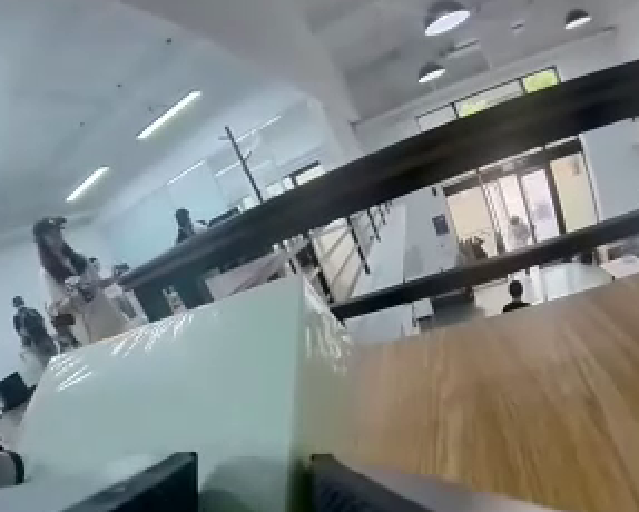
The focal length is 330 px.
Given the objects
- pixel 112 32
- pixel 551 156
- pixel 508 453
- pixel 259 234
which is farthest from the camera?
pixel 551 156

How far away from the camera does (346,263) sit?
267.6cm

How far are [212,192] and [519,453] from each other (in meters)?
6.092

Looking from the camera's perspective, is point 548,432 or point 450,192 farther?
point 450,192

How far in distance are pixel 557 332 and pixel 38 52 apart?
4662 millimetres

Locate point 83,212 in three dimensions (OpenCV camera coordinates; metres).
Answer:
(-5.128, -1.078, 6.304)

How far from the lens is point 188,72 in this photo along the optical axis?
4.892 meters

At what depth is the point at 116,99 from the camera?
4587 millimetres

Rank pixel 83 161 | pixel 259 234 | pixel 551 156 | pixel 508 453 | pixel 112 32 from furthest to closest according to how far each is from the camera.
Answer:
pixel 551 156
pixel 83 161
pixel 112 32
pixel 259 234
pixel 508 453

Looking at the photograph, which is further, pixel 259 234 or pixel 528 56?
pixel 528 56

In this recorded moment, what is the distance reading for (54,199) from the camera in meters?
5.672

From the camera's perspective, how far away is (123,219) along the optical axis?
621.6 centimetres

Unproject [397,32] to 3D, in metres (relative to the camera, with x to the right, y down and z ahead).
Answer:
(1.614, -4.311, 6.062)

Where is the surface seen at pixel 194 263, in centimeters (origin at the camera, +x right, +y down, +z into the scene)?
(-26.7, 1.4, 69.1)

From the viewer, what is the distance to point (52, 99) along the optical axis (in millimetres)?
3564

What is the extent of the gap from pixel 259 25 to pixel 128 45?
2274mm

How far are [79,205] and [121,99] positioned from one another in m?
2.819

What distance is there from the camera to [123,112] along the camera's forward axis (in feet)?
16.489

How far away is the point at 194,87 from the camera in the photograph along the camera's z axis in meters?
5.196

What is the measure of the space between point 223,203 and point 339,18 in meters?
3.708

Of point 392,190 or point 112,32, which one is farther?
point 112,32

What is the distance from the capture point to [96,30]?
2.965 metres

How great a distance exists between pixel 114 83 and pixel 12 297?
426.3cm
